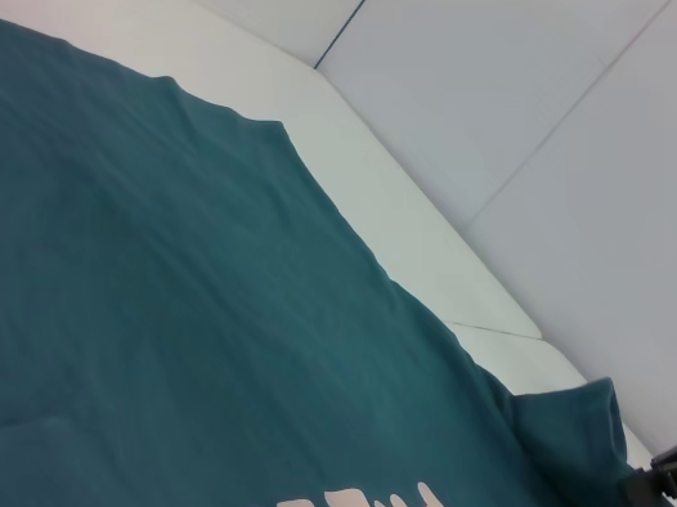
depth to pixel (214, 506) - 0.357 meters.
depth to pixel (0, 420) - 0.316 meters.
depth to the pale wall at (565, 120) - 0.960 meters.
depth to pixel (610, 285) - 0.910 meters.
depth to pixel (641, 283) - 0.887 meters.
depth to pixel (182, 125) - 0.680 meters.
